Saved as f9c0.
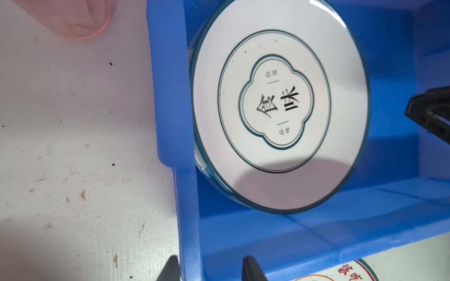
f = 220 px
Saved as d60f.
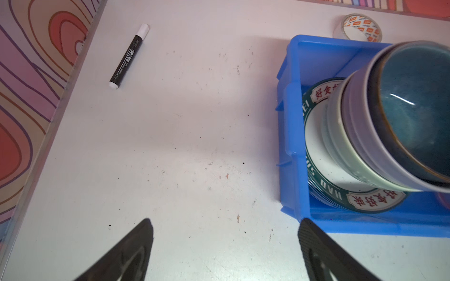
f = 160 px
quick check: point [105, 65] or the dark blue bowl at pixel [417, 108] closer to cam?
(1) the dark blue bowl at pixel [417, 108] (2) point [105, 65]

1

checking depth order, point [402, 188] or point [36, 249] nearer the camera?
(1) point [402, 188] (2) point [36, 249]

1

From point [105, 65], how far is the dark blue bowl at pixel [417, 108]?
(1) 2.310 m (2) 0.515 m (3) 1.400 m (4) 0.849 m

2

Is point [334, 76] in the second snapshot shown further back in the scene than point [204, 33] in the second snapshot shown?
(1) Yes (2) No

2

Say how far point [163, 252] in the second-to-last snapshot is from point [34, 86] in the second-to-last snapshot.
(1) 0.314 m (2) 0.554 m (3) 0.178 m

3

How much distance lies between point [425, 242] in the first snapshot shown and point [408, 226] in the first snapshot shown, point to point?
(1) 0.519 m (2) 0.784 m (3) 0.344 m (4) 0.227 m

4

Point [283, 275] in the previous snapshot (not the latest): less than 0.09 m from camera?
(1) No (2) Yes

1

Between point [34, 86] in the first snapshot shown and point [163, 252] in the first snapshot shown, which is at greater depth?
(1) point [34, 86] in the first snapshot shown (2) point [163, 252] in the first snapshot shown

2

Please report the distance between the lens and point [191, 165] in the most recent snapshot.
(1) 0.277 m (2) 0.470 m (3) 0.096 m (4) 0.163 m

1

